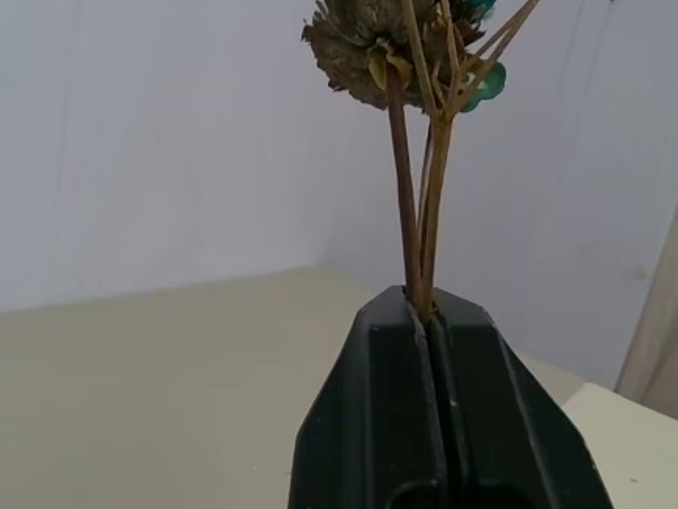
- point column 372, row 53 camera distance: 104 millimetres
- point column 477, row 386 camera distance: 68 millimetres
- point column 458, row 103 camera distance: 101 millimetres
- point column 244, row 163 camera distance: 719 millimetres
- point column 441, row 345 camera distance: 74 millimetres
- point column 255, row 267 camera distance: 786 millimetres
